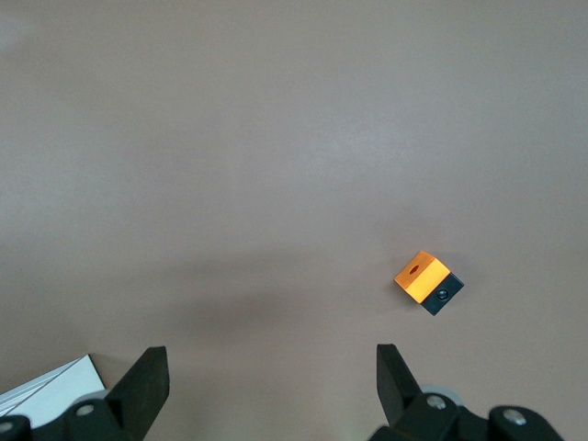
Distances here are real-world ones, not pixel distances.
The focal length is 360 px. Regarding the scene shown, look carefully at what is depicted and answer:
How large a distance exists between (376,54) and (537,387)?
66.9 centimetres

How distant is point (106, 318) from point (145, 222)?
0.197 metres

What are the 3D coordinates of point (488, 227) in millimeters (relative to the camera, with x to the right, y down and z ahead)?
(341, 10, 627)

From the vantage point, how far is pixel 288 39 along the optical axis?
0.606m

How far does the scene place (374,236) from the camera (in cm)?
63.4

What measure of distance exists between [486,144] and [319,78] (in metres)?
0.312

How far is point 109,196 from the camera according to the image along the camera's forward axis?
0.639 m

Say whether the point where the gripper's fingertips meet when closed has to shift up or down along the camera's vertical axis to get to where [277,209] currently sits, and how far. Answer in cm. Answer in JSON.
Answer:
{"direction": "up", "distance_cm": 8.1}

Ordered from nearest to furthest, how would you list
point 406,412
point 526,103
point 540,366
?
point 406,412 < point 526,103 < point 540,366

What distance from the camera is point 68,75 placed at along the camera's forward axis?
62.1 cm

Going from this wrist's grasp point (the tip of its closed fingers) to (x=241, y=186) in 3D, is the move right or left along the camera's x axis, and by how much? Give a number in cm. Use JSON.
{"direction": "left", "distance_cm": 8.7}

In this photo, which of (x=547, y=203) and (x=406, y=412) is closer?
(x=406, y=412)

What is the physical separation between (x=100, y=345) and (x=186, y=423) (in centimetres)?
21.9

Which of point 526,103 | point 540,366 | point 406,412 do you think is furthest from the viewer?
point 540,366

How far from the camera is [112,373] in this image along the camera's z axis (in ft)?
2.190

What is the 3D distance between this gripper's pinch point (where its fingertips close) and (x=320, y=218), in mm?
477

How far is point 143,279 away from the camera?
65.0cm

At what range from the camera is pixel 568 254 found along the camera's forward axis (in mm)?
626

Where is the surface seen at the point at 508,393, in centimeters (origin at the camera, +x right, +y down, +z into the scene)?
(39.4, 31.9, 65.3)

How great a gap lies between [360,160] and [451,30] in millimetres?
266

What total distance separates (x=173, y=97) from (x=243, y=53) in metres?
0.144

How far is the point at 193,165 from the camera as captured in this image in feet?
2.070

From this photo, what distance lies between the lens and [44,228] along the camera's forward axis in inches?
25.45

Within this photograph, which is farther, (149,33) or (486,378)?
(486,378)

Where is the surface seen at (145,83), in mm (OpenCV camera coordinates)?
(-264, -244, 619)

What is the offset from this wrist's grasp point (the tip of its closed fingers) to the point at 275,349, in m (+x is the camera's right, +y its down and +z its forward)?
(-0.028, 0.176, 0.492)
